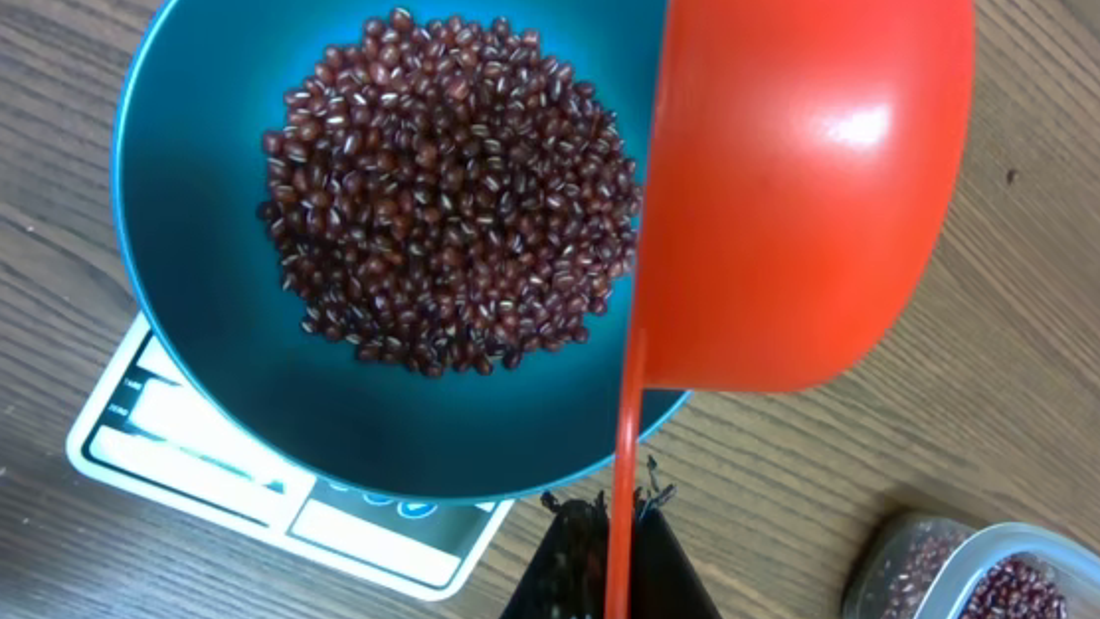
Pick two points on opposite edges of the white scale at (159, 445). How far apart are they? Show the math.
Actual size ≈ 15.2 cm
Opposite edges: (97, 386), (468, 574)
Apparent size = sqrt((468 - 97)^2 + (574 - 386)^2) = 416 px
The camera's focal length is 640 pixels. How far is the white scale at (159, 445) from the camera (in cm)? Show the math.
Depth = focal length * actual size / apparent size = 640 * 15.2 / 416 = 23.4 cm
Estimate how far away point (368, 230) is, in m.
0.21
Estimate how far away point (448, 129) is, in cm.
20.6
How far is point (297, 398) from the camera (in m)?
0.18
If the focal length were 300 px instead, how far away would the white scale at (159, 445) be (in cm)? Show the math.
Depth = focal length * actual size / apparent size = 300 * 15.2 / 416 = 11.0 cm
